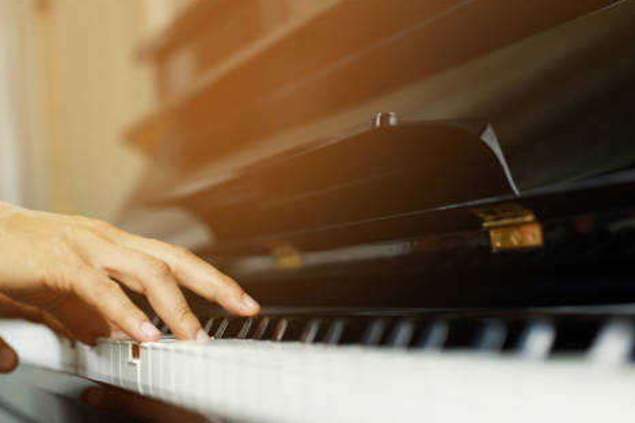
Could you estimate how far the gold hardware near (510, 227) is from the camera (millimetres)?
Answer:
Looks like 653 mm.
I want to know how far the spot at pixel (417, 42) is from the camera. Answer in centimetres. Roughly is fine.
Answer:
88 cm, roughly.
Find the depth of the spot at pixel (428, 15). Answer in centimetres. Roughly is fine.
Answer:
Close to 84 cm.
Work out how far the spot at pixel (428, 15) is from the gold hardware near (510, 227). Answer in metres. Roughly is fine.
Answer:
Roughly 0.27 m.
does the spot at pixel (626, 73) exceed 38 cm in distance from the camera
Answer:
Yes
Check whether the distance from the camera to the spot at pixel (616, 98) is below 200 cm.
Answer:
Yes
